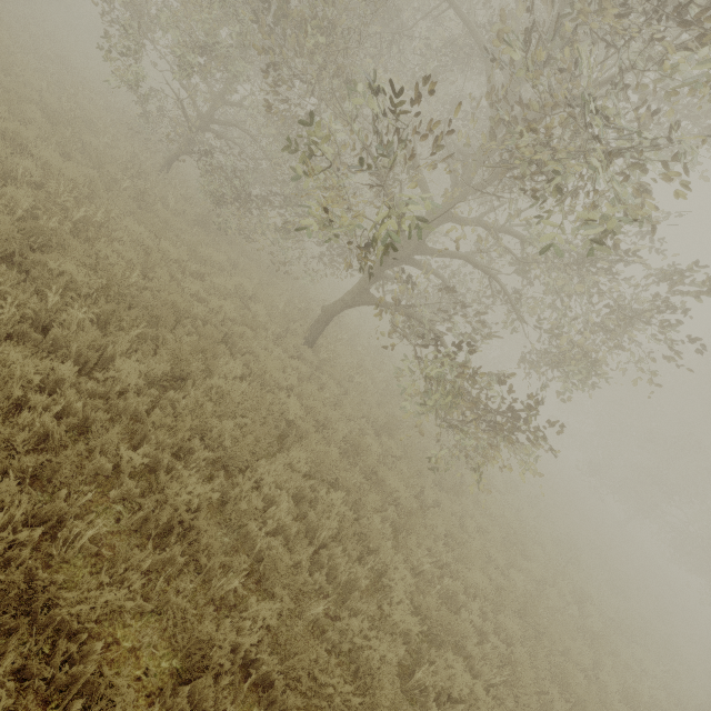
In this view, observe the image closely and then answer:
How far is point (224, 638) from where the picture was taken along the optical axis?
3521mm

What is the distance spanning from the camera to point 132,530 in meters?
3.89

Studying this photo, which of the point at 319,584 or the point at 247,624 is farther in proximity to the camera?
the point at 319,584

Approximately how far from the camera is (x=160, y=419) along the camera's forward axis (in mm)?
5062

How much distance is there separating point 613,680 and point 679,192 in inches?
399

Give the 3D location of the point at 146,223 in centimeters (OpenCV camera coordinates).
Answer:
(-526, -331, 893)

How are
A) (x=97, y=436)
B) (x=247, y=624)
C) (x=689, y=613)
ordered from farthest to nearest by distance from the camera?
(x=689, y=613), (x=97, y=436), (x=247, y=624)

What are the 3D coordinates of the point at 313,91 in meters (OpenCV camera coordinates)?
(-0.89, -5.65, 7.61)

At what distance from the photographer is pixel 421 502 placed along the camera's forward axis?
8.94 metres

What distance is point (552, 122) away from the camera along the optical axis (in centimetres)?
446

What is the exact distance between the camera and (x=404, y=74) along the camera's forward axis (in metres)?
12.3

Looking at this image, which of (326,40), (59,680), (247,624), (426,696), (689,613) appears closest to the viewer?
(59,680)

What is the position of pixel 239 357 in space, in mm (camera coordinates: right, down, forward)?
(-2545, 37, 7793)

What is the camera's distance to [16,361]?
146 inches

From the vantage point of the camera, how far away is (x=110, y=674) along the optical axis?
296cm

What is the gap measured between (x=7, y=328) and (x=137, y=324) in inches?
55.8

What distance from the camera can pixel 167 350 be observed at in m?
5.80

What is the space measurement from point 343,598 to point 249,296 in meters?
8.24

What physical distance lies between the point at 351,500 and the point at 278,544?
215cm

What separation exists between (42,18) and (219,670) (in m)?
27.5

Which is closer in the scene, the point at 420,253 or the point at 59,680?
the point at 59,680

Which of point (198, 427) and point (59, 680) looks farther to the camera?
point (198, 427)

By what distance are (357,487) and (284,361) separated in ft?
11.0
